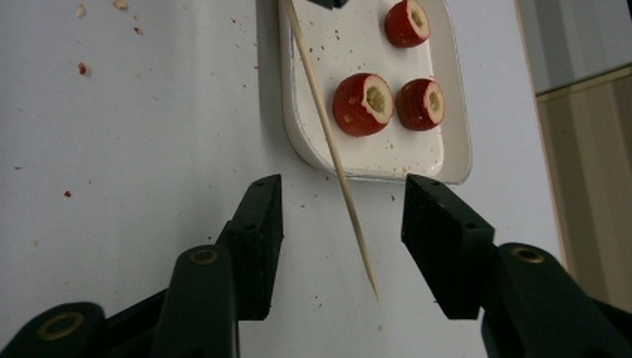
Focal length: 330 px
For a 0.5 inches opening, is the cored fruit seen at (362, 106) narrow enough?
No
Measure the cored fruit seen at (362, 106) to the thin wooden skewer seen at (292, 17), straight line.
2 inches
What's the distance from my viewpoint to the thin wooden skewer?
5 inches
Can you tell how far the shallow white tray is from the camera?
7 inches
